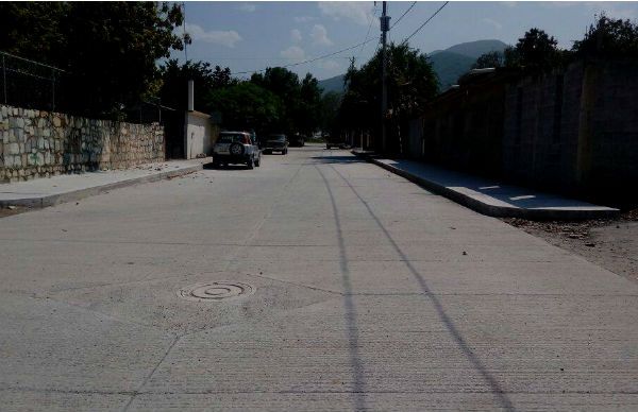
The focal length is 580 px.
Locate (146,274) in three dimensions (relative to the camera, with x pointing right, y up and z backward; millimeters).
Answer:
(-1890, -750, -6391)

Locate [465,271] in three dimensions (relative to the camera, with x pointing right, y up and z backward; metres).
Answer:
(1.67, -0.75, -6.68)

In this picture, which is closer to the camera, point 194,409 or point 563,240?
point 194,409

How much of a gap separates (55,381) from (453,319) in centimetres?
305

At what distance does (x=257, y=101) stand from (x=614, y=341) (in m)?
50.3

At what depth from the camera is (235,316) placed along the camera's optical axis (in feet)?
16.2

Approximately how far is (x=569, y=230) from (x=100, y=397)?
27.7 ft

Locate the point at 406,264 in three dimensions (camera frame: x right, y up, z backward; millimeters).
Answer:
(1049, -706, -6988)

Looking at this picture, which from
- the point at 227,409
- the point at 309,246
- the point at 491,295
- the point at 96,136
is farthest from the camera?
the point at 96,136

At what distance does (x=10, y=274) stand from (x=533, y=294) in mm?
5468

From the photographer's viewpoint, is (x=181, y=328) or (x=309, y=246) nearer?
(x=181, y=328)

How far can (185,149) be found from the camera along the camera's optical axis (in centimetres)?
3497

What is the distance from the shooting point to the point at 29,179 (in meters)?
16.0

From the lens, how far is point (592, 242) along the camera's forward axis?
880 cm

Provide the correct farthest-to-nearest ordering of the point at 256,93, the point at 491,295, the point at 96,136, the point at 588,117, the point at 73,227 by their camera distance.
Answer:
the point at 256,93 > the point at 96,136 > the point at 588,117 > the point at 73,227 > the point at 491,295

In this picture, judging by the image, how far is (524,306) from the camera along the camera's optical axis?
5.32m

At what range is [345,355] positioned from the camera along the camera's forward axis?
4.10m

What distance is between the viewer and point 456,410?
10.8ft

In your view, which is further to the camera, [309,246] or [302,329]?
[309,246]

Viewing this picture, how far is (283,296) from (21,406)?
263cm

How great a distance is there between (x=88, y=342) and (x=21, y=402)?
95cm

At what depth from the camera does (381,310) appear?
16.9 ft

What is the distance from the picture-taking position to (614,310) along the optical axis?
522cm
